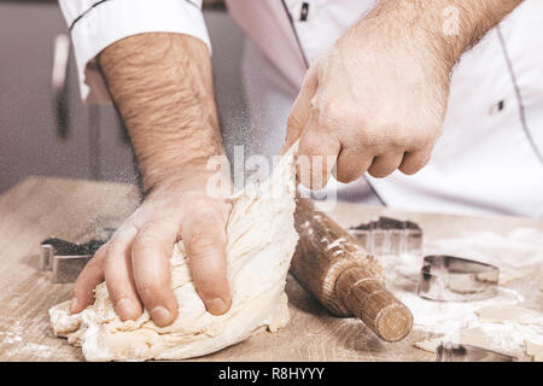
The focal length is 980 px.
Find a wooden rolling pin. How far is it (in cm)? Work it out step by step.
Pixel: (345, 275)
Opposite edges: (295, 216), (402, 338)
Size in the image = sqrt((402 - 295)^2 + (338 - 216)^2) = 162 px
Real size ≈ 16.2 cm
Distance from the camera = focal length * real size / size in the image = 980 * 16.2 / 162 = 98.0 cm
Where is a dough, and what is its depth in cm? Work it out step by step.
Pixel: (192, 322)
Opposite edges: (86, 358), (293, 226)
Size in the image = sqrt((293 - 86)^2 + (358 - 226)^2) = 246 px
Real size ≈ 23.1 cm
Distance from the camera = focal length * real size / size in the image = 980 * 23.1 / 246 = 92.0 cm
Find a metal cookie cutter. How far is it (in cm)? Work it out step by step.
Pixel: (456, 279)
Opposite edges: (420, 276), (497, 281)
Size in the image = sqrt((497 - 420)^2 + (281 - 276)^2) = 77 px
Real size ≈ 8.2 cm
Distance from the camera = focal length * real size / size in the image = 980 * 8.2 / 77 = 104.4 cm
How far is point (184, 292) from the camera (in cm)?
91.1
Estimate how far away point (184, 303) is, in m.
0.91
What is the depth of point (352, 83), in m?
0.90
